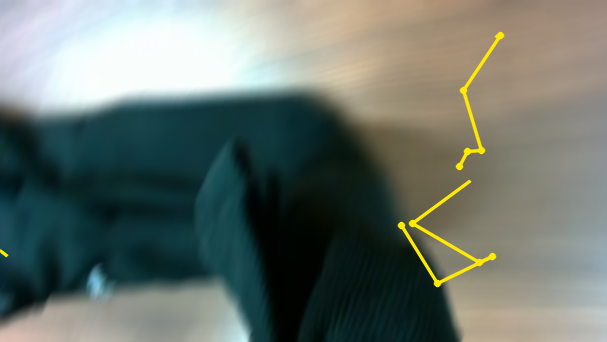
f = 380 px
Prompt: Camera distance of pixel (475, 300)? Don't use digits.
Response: twenty-two centimetres

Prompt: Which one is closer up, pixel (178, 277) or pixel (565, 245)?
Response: pixel (565, 245)

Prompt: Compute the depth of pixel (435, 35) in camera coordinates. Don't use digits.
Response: twenty centimetres

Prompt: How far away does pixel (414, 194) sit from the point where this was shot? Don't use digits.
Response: twenty-two centimetres

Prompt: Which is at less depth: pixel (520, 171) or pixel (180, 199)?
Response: pixel (520, 171)

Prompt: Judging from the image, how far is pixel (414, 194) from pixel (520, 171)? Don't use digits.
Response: six centimetres

